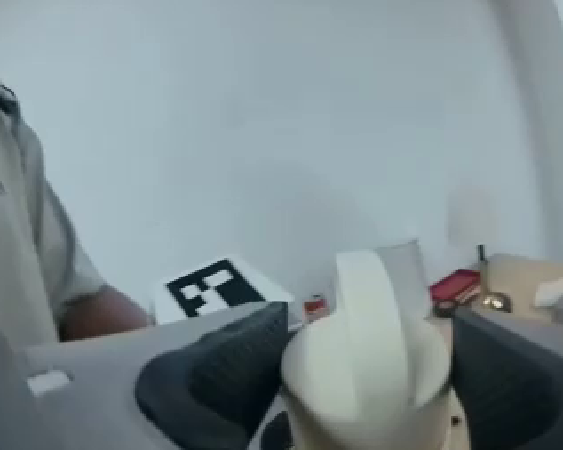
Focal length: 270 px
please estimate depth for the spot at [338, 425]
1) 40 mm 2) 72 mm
2)
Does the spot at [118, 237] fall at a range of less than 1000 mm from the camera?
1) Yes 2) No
1)
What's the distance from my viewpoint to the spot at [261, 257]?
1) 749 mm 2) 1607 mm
1)
